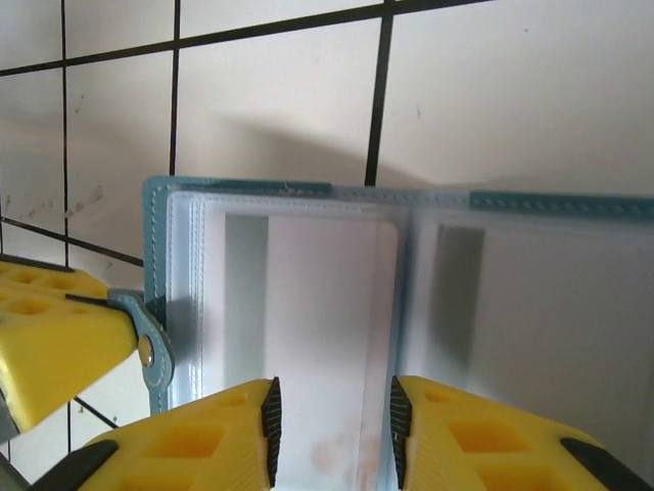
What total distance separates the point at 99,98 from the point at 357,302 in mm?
183

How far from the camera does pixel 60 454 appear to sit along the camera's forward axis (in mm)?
274

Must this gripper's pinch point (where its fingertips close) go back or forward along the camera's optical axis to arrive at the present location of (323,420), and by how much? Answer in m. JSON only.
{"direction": "forward", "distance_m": 0.030}

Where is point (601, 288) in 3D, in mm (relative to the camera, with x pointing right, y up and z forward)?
(63, -9, 91)

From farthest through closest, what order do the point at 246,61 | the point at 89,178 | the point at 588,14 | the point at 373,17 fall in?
the point at 89,178 → the point at 246,61 → the point at 373,17 → the point at 588,14

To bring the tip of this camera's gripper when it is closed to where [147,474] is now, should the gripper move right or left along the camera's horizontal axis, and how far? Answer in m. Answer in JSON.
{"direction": "left", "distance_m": 0.028}

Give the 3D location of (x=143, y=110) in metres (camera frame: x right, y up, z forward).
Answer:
(-0.086, 0.065, 0.188)

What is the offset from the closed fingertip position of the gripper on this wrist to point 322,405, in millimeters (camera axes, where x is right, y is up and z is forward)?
(-3, -13, 29)

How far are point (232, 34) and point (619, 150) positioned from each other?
135 millimetres

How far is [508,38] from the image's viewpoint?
10.2cm

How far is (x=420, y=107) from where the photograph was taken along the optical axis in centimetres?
11.6

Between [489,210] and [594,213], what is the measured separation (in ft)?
0.075

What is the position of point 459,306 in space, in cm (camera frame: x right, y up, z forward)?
(3.5, -1.5, 10.7)

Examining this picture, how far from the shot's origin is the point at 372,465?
0.121 m

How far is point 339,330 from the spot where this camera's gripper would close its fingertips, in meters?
0.026

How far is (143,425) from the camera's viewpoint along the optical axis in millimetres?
69

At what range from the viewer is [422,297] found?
112 millimetres

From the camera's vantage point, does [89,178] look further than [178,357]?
Yes

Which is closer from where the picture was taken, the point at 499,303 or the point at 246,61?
the point at 499,303

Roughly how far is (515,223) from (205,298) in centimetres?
9.1

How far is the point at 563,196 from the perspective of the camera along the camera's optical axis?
0.098 metres

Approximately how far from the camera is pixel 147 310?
13.0 centimetres

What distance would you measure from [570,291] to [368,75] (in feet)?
0.273

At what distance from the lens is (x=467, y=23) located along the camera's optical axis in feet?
0.351

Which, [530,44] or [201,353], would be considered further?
[201,353]

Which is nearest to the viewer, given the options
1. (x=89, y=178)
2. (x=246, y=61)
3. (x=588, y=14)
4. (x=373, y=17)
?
(x=588, y=14)
